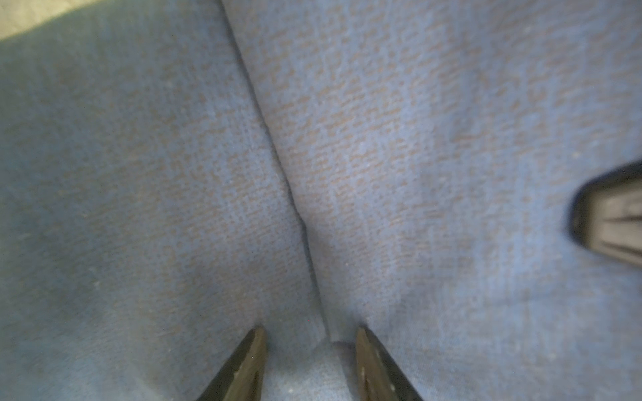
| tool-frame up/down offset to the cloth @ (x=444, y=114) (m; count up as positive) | 0.080 |
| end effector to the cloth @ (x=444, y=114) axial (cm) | 1.1 |
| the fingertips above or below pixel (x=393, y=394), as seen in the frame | above |
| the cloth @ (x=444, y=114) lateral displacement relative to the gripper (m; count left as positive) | -0.040 |
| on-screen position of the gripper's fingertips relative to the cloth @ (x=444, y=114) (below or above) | below |
